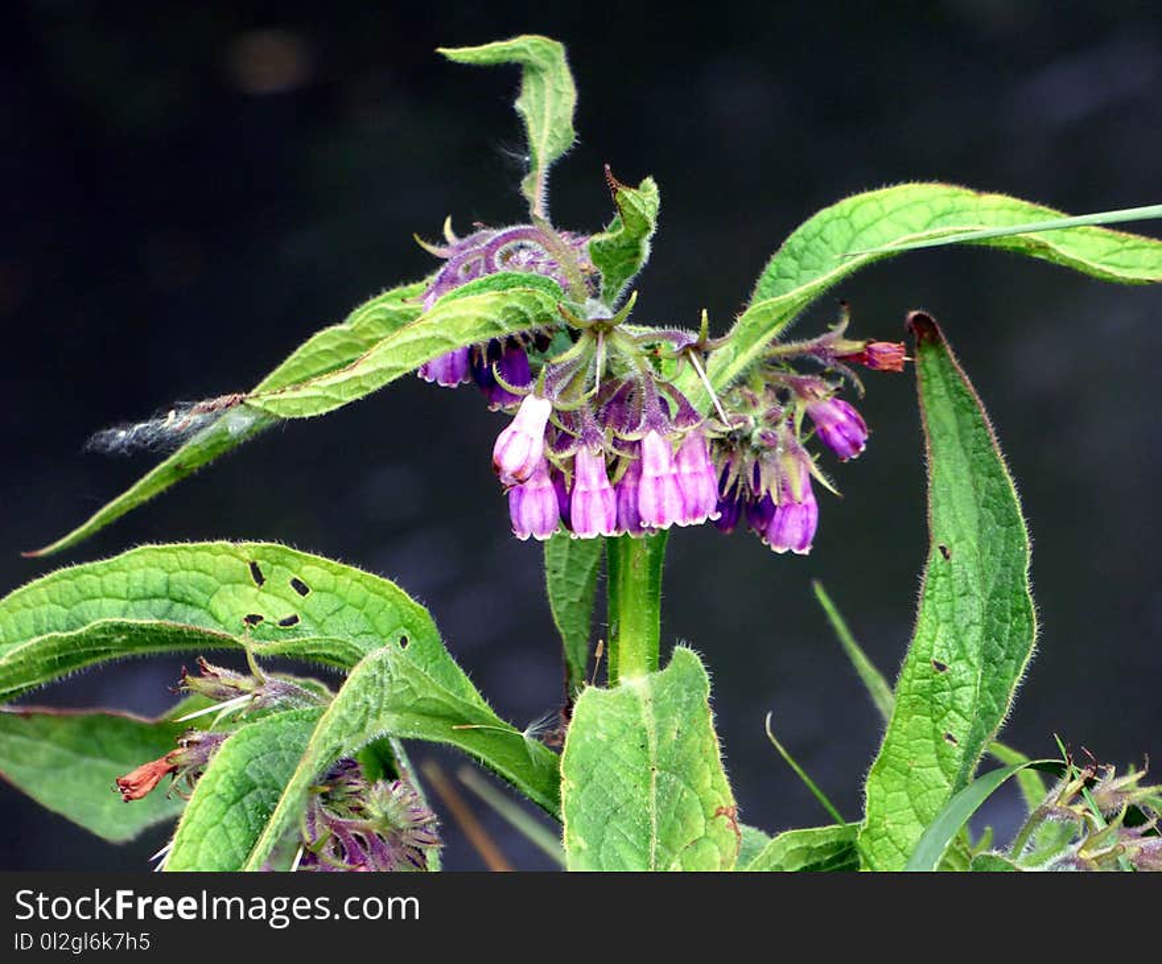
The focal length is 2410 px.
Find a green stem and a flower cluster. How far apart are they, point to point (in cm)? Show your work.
Green stem: at (634, 605), depth ≈ 37.5 cm
Flower cluster: at (641, 415), depth ≈ 35.2 cm
Offset across the image ≈ 2.9 cm
Depth offset = 37.5 - 35.2 = 2.3 cm
Distance = √(offset across the image² + depth offset²) = √(2.9² + 2.3²) = 3.7 cm
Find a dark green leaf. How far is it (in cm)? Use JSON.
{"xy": [951, 614], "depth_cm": 37.1}
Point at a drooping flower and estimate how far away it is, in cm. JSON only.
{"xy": [696, 480], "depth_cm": 35.4}
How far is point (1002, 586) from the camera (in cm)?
37.2
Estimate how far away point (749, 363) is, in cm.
37.2
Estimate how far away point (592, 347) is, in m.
0.349
